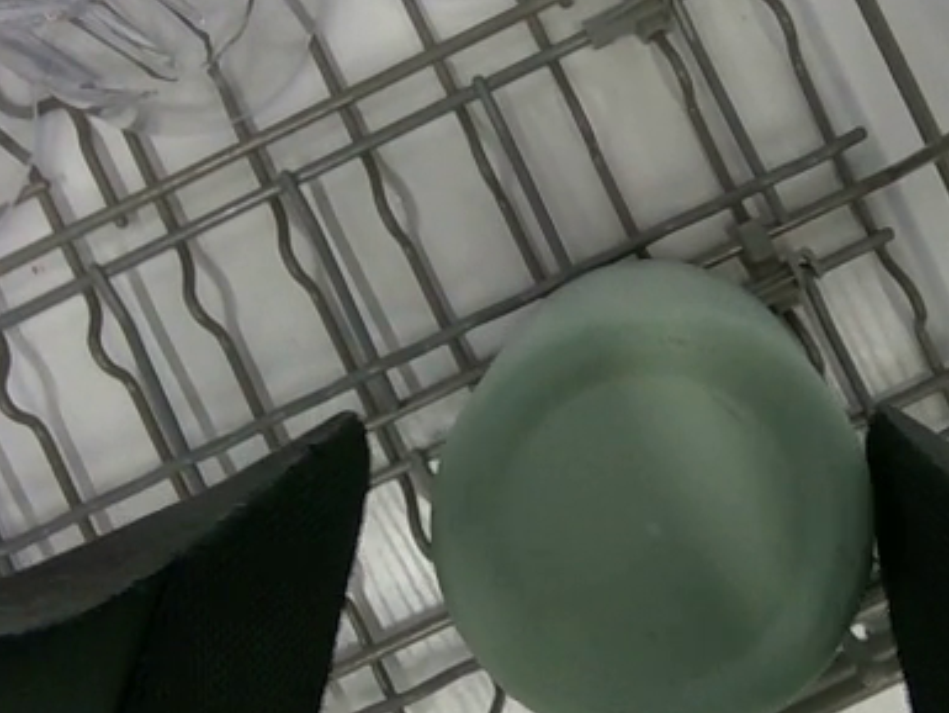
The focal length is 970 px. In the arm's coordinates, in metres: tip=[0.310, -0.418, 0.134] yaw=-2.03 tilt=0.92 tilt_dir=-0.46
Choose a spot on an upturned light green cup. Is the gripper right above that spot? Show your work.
Upturned light green cup: pixel (654, 499)
Going straight down, the gripper lands at: (607, 430)
Gap right in the image ≈ 0.007 m
Gap up in the image ≈ -0.007 m
Image right, in the arm's axes = (cos(yaw), sin(yaw)) = (cos(-2.03), sin(-2.03)) = (-0.443, -0.896)
Image up, in the arm's axes = (-sin(yaw), cos(yaw)) = (0.896, -0.443)
Move = gap right · image right + gap up · image up = 0.007 · (-0.443, -0.896) + (-0.007) · (0.896, -0.443) = (-0.009, -0.003) m
New position = tip + move = (0.310, -0.418) + (-0.009, -0.003) = (0.301, -0.421) m
Distance to move = √((-0.009)² + (-0.003)²) = 0.009 m
Lined up (within 0.02 m)? 0.009 < 0.02, so yes
